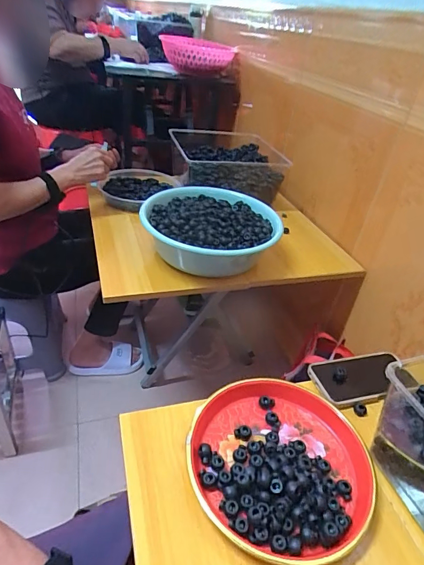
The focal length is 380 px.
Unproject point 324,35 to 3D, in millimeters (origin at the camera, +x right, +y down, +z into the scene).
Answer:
(230, -505, 764)

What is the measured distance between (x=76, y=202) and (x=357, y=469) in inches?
43.80

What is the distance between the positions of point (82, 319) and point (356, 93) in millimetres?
997

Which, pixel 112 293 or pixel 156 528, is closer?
pixel 156 528

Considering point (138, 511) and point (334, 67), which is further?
point (334, 67)

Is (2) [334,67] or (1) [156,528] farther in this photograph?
(2) [334,67]

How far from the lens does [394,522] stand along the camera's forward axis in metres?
0.427

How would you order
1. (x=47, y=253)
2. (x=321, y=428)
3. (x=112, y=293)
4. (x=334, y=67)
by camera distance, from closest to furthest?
1. (x=321, y=428)
2. (x=112, y=293)
3. (x=334, y=67)
4. (x=47, y=253)

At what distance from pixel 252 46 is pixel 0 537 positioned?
117.9 centimetres

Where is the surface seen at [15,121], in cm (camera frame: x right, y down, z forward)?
(-35.2, -28.9, 66.8)

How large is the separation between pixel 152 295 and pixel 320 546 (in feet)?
1.497

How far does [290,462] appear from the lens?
455 mm

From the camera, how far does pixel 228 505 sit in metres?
0.412

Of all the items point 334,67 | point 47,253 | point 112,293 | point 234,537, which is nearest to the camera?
point 234,537

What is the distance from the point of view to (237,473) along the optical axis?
0.440m

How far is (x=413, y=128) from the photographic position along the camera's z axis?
655 mm

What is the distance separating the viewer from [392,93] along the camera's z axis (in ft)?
2.284

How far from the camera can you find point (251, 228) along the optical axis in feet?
2.511

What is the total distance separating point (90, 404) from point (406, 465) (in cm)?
81.4

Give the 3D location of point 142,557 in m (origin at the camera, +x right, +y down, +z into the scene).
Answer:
(-0.070, 0.276, 0.383)

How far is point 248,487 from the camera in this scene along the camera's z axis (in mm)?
427

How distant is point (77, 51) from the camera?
0.885 metres

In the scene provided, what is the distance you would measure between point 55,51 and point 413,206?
3.025 ft
